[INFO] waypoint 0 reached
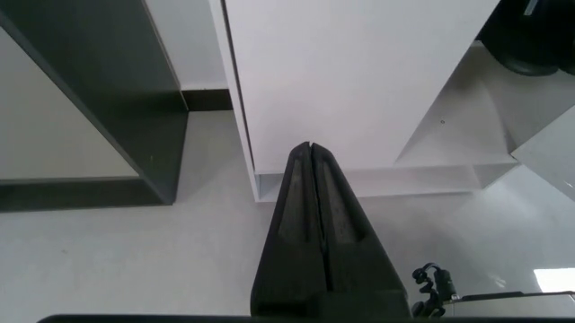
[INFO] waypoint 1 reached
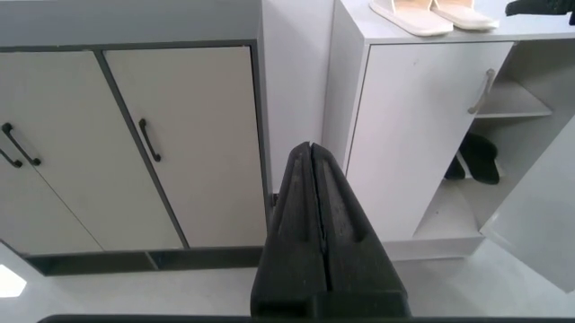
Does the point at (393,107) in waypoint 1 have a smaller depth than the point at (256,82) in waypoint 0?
no
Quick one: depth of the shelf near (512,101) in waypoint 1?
~64.8 cm
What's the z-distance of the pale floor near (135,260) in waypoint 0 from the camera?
~52.7 cm
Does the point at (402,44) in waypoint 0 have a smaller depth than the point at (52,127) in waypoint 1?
yes
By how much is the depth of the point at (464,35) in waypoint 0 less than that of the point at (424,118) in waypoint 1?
26.9 cm
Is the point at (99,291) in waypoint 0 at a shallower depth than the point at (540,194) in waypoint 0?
yes
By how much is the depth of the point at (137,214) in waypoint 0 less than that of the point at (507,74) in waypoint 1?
16.1 cm
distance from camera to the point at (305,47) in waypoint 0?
~27.3 cm
